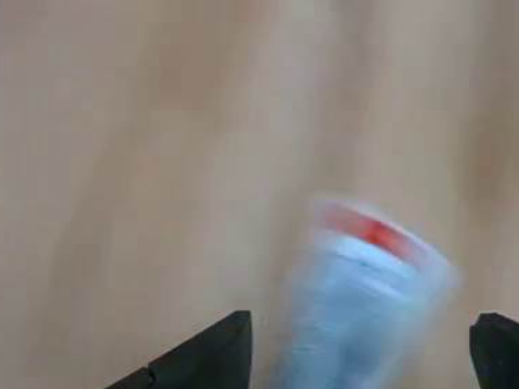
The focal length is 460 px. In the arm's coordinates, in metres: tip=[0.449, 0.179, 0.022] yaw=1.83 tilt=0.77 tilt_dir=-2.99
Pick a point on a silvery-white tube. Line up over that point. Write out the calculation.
Silvery-white tube: at (339, 352)
Where the gripper would land: (354, 339)
Gap right in the image ~ -0.004 m
Gap up in the image ~ -0.003 m
Image right, in the arm's axes = (cos(yaw), sin(yaw)) = (cos(1.83), sin(1.83)) = (-0.256, 0.967)
Image up, in the arm's axes = (-sin(yaw), cos(yaw)) = (-0.967, -0.256)
Move = gap right * image right + gap up * image up = -0.004 * (-0.256, 0.967) + (-0.003) * (-0.967, -0.256) = (0.004, -0.003) m
Goal = tip + move = (0.449, 0.179) + (0.004, -0.003) = (0.453, 0.176) m
Length of the move = sqrt(0.004**2 + (-0.003)**2) = 0.005 m
Lined up before the move (within 0.02 m)? 0.005 < 0.02, so yes
